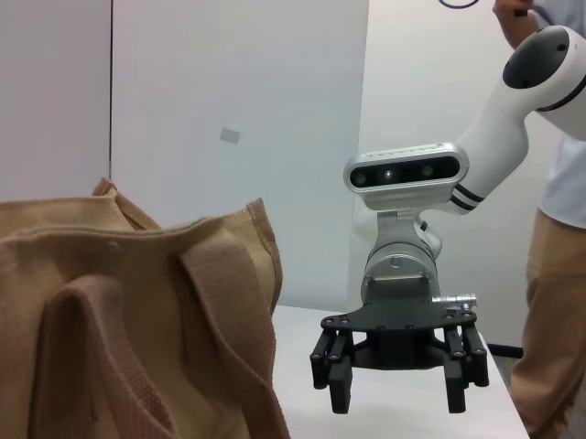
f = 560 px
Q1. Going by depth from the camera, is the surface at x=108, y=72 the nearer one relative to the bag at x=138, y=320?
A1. Nope

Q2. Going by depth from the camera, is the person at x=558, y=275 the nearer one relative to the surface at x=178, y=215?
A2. Nope

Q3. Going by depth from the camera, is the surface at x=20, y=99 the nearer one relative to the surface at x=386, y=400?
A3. Nope

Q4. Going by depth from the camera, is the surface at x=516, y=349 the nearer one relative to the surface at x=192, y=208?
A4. Nope

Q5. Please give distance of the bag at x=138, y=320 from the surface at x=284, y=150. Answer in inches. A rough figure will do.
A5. Around 24 inches, point to point.

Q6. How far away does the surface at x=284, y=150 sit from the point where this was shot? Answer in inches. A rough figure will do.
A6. 33 inches.

